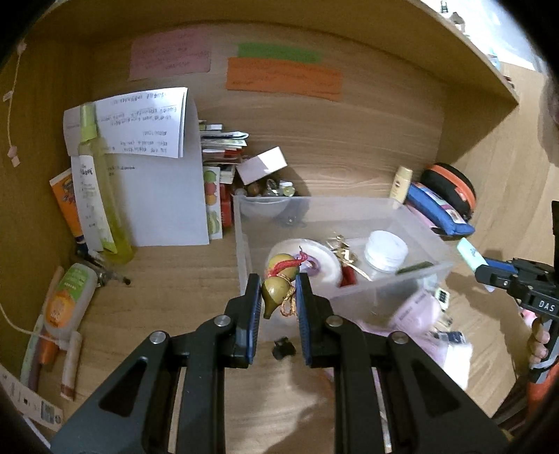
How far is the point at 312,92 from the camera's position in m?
0.327

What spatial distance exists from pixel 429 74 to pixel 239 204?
52.4 centimetres

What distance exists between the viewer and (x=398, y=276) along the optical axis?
0.563 ft

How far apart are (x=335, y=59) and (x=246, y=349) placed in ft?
1.407

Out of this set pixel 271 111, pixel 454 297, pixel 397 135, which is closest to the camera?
pixel 454 297

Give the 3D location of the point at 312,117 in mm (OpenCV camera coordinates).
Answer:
(59, -198, 354)

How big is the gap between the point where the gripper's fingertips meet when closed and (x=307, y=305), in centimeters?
4.4

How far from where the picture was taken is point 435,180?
0.393 m

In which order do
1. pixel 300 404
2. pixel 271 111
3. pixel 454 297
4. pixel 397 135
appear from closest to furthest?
pixel 300 404 → pixel 454 297 → pixel 271 111 → pixel 397 135

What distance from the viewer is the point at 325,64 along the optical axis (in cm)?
29.9

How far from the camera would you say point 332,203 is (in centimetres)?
29.7

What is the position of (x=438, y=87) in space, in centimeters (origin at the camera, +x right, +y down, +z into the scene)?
(39.1, -34.1, 33.4)

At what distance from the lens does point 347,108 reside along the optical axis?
35.4cm

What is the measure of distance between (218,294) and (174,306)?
2.07 inches

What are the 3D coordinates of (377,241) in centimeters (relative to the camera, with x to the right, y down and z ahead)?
(14.0, 2.3, 28.7)

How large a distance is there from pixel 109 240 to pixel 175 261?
99 mm

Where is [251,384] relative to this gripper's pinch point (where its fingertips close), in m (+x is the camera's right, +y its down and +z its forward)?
(-0.024, 0.102, 0.017)

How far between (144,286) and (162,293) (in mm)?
31

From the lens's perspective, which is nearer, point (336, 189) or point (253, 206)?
point (253, 206)

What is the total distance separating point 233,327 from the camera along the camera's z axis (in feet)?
0.244

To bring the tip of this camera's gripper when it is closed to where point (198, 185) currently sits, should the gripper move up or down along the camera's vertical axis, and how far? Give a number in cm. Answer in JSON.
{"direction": "up", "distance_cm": 8.6}

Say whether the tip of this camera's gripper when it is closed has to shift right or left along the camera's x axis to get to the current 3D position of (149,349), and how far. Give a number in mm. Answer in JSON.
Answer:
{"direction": "left", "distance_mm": 45}

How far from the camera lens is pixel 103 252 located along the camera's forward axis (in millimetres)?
229

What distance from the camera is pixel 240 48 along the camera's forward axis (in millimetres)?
259

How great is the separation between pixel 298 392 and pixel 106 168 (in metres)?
0.316

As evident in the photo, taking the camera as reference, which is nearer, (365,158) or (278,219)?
(278,219)

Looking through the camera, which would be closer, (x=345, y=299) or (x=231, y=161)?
(x=345, y=299)
